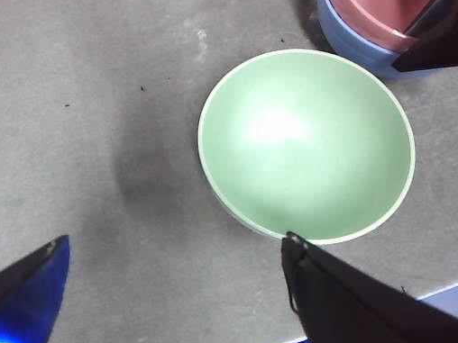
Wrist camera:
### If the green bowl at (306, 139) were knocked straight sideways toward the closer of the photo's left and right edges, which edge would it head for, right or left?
right

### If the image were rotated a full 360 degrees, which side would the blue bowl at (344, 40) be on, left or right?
right

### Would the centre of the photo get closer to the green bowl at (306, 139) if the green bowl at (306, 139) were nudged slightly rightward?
no

